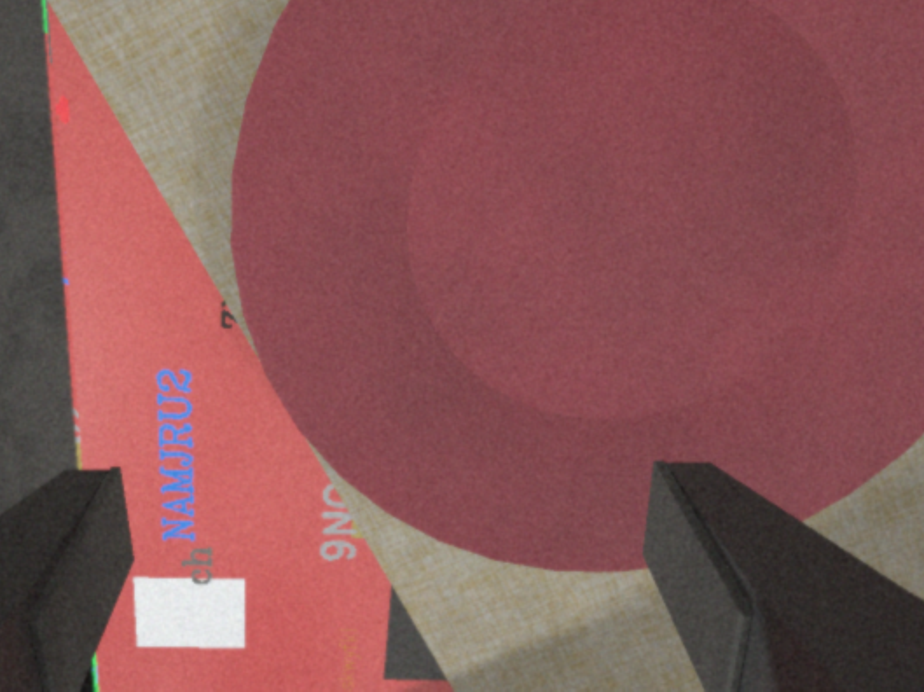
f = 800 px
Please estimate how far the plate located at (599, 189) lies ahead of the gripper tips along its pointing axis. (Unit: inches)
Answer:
5.3
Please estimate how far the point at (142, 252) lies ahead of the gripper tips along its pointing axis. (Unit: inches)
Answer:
5.3
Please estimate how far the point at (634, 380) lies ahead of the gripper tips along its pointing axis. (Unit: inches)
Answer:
5.3
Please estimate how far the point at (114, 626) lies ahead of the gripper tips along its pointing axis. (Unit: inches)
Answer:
5.2
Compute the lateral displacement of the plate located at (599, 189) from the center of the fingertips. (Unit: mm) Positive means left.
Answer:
-64
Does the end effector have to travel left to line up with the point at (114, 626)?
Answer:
yes
